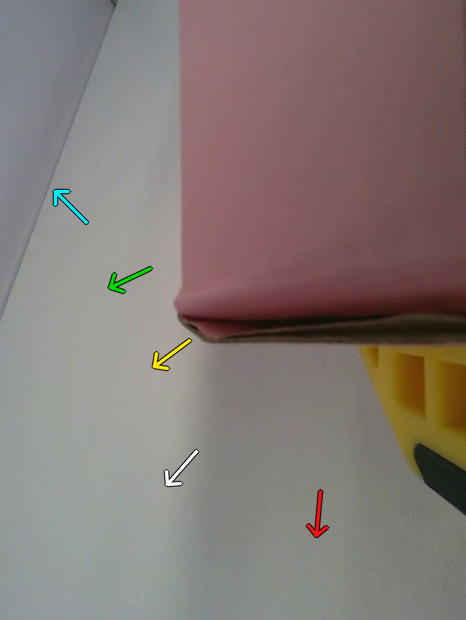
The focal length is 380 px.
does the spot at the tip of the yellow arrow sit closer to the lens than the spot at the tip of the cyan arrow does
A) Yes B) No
A
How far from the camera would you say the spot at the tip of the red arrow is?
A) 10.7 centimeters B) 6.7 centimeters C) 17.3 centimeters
C
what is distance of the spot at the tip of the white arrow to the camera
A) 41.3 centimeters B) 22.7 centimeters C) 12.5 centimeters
B
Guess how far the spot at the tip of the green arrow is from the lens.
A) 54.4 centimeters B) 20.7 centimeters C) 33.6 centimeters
C
